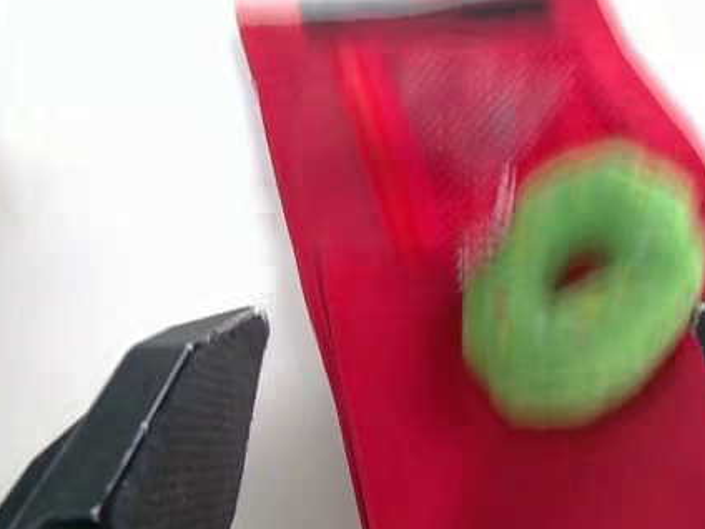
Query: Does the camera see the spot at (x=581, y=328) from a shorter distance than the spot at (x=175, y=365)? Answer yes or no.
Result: No
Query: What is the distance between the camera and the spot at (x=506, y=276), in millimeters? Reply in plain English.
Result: Looking through the camera, the spot at (x=506, y=276) is about 149 mm away.
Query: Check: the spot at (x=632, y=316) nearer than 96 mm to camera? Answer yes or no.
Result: No
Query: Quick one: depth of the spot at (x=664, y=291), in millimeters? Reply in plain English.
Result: Along the camera's viewing axis, the spot at (x=664, y=291) is 135 mm out.
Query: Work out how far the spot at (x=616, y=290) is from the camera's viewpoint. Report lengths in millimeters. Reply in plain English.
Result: From where the picture was taken, the spot at (x=616, y=290) is about 139 mm away.
